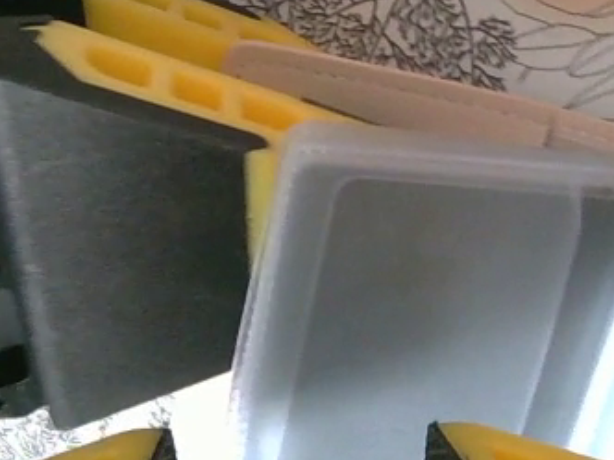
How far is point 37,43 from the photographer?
0.096 meters

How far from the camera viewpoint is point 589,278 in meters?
0.121

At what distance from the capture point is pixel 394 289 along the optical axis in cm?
10.4

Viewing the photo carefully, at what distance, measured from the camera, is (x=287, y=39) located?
0.476 feet

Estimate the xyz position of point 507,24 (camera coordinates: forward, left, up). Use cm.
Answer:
(12.9, -3.6, 3.7)

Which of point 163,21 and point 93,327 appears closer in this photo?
point 93,327

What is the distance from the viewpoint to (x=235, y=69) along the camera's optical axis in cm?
13.1

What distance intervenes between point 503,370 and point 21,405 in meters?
0.078

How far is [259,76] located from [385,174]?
1.90 inches

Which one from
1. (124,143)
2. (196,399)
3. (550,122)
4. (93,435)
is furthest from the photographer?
(93,435)

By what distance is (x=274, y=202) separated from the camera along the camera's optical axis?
0.091 metres

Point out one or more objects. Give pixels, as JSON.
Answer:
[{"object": "blue-grey pocket leaf", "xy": [435, 294]}]

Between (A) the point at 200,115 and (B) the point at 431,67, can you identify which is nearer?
(A) the point at 200,115

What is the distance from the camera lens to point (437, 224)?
102mm

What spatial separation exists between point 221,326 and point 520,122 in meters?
0.066

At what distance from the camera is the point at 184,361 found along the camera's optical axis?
10.7cm

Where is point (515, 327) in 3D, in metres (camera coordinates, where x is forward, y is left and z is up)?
(0.118, -0.033, -0.016)

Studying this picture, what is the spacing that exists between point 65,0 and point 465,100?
0.243ft
